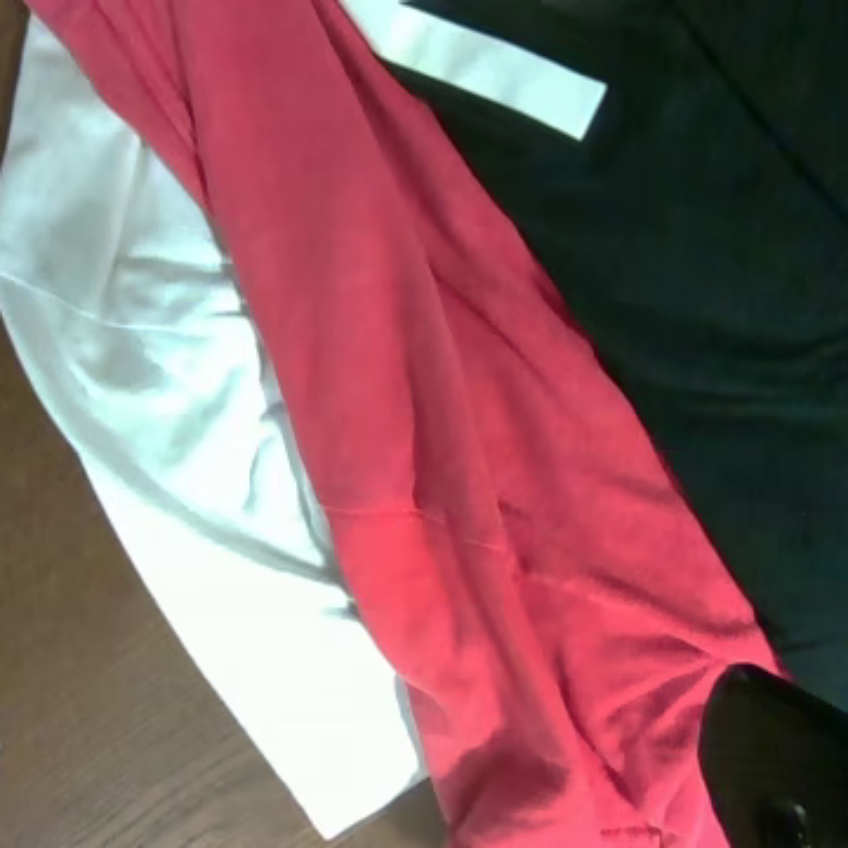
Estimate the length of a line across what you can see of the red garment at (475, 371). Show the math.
Actual span ≈ 8.5 cm
Opposite edges: (306, 458), (568, 325)
Span in the image = √((568 - 306)² + (458 - 325)²) = 294 px
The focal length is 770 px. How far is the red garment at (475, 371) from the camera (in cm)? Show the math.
Distance = focal length · actual span / span in the image = 770 · 8.5 / 294 = 22.3 cm
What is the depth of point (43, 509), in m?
0.26
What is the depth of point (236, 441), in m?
0.24
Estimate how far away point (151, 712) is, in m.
0.26
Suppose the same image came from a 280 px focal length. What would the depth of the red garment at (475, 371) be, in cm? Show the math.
Distance = focal length · actual span / span in the image = 280 · 8.5 / 294 = 8.1 cm
